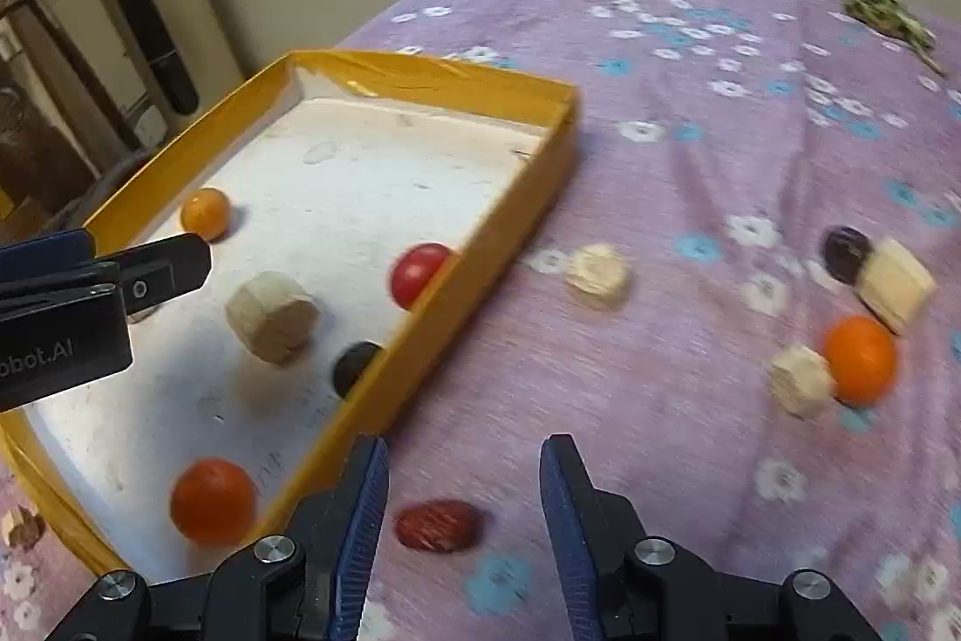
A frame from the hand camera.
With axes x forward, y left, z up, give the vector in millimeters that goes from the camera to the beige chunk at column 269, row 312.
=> (213, 78, -1)
